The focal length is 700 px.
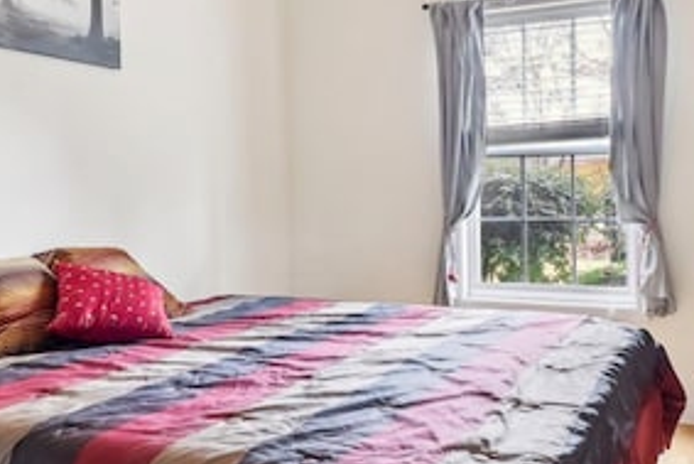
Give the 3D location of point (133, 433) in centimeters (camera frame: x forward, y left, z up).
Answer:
(156, 44, -42)

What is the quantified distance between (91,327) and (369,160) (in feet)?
6.49

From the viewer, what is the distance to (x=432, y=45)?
3769 mm

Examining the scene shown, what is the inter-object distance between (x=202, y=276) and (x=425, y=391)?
2203mm

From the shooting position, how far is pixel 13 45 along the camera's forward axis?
2.78m

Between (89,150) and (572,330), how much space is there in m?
2.14

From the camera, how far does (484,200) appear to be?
153 inches

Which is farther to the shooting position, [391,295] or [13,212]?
[391,295]

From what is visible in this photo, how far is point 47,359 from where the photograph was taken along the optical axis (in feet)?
7.55

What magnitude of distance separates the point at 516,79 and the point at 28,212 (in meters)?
2.42

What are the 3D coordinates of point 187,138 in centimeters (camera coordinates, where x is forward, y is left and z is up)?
(361, 79, 48)

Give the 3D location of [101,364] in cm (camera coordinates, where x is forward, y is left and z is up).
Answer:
(221, 72, -39)

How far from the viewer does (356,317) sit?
2706 mm

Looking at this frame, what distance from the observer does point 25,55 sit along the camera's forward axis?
283 cm

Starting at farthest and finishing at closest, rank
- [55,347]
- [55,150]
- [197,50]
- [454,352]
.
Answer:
[197,50]
[55,150]
[55,347]
[454,352]

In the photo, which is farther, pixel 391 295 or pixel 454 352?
pixel 391 295

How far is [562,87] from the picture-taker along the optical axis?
3.55 metres

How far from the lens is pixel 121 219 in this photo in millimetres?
3278

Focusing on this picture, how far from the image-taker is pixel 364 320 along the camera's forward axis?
265 centimetres

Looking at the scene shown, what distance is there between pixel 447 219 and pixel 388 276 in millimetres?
541

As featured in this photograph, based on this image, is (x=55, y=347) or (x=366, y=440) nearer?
(x=366, y=440)

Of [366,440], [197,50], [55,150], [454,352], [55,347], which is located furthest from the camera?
[197,50]

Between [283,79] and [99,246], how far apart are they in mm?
1632
